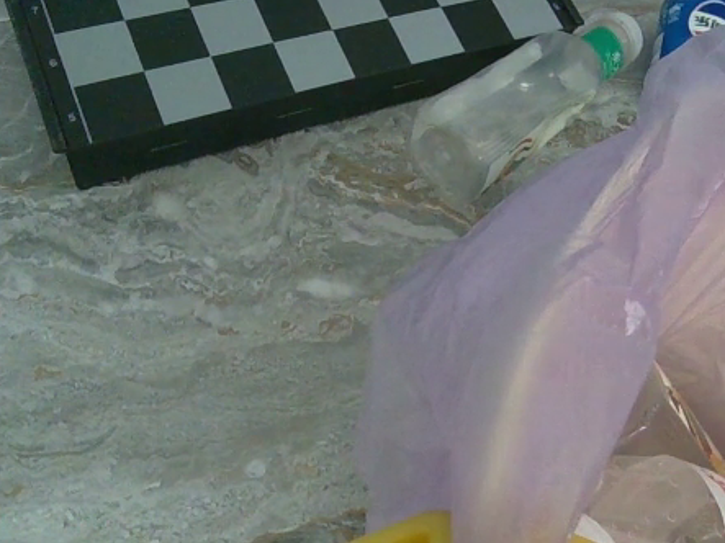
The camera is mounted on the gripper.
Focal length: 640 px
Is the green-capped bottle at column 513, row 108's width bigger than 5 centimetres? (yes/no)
Yes
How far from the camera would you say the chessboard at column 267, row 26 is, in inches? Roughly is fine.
16 inches
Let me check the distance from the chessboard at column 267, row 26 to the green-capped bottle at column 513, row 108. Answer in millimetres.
166 millimetres
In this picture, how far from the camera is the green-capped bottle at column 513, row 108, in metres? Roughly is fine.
0.42 metres
